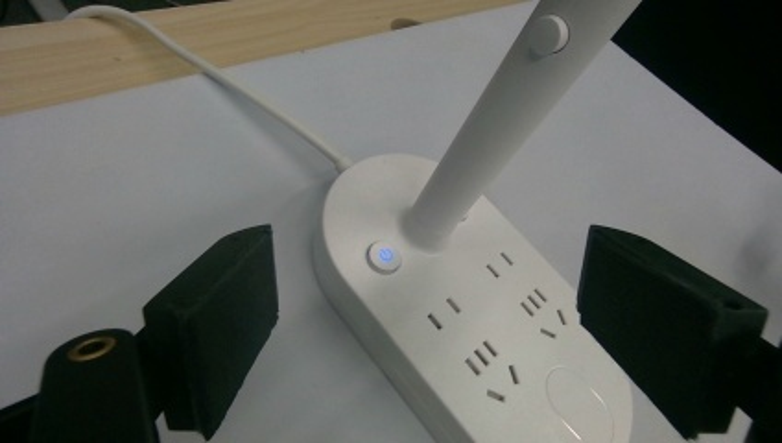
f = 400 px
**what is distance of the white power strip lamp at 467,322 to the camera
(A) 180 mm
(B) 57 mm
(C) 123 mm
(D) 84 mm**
(A)

